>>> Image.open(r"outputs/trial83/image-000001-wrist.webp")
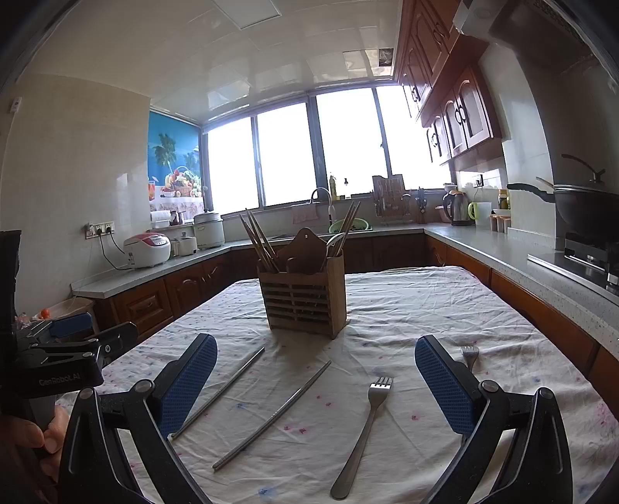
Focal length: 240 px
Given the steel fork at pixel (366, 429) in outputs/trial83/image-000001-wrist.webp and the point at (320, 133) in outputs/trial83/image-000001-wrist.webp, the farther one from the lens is the point at (320, 133) in outputs/trial83/image-000001-wrist.webp.
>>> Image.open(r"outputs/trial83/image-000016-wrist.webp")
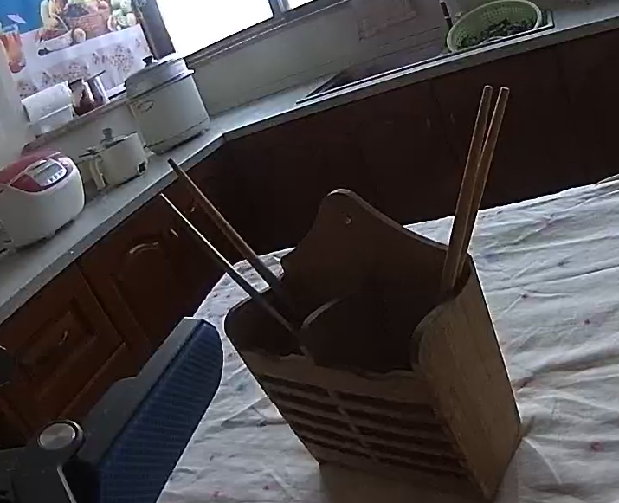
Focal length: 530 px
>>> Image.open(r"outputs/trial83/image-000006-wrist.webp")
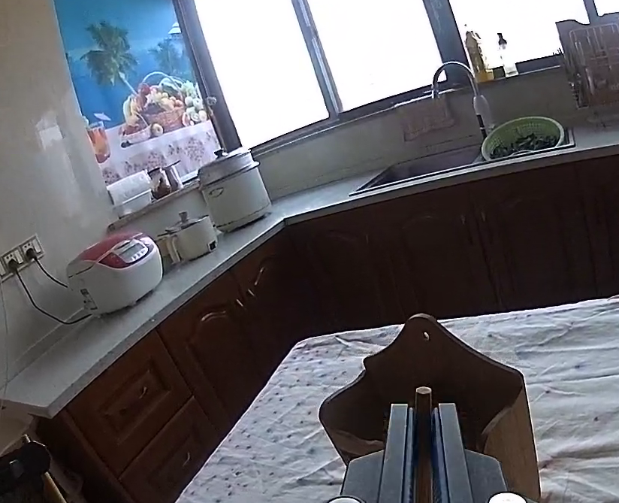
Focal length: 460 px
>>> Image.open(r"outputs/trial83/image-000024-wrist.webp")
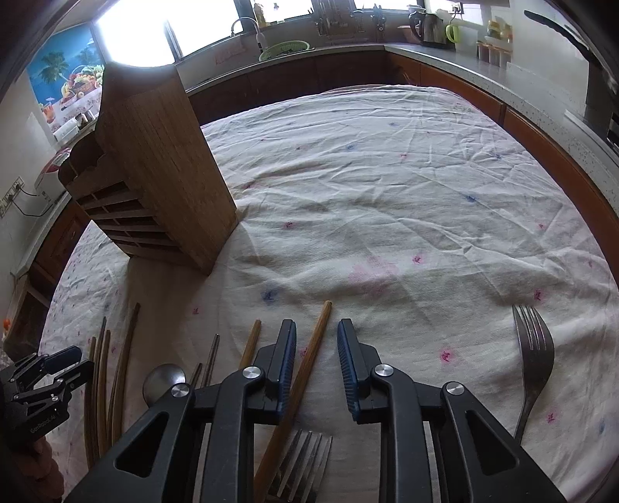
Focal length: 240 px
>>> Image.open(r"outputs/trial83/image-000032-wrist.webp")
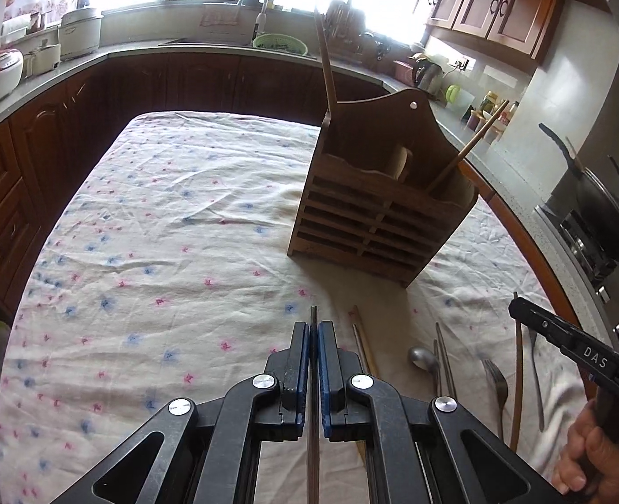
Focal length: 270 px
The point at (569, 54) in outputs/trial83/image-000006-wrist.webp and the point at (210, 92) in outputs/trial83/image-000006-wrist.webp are 1.9 m apart.
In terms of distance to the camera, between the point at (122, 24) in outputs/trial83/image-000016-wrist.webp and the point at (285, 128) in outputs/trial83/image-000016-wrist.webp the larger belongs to the point at (122, 24) in outputs/trial83/image-000016-wrist.webp.
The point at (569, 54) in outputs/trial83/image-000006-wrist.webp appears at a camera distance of 1.4 m.
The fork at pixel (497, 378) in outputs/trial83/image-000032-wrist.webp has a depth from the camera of 0.2 m.
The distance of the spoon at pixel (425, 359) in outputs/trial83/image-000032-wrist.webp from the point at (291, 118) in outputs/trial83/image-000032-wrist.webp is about 1.3 m.
